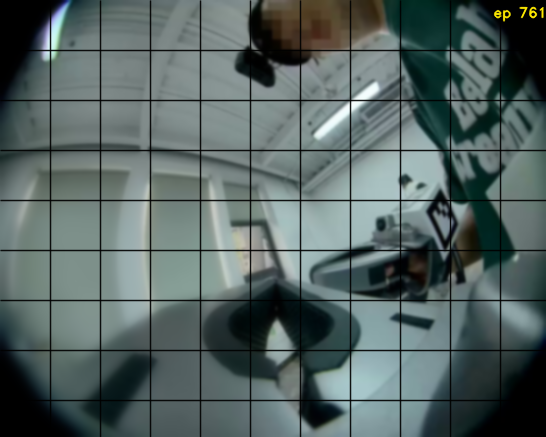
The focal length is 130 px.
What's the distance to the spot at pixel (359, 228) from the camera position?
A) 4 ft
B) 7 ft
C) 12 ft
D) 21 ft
B)
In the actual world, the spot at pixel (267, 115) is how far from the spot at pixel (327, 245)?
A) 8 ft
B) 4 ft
A)
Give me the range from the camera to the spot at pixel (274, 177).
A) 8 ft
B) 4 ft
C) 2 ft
A)
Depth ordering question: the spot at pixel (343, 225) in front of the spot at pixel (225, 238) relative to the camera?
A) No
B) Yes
A)
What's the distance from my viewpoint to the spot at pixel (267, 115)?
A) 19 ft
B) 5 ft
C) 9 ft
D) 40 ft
B)
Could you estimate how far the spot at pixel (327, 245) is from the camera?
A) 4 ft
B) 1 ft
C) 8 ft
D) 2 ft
C)
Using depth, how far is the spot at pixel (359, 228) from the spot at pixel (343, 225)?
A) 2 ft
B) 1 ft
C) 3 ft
B)
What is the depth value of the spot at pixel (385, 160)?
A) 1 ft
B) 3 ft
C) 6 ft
C)
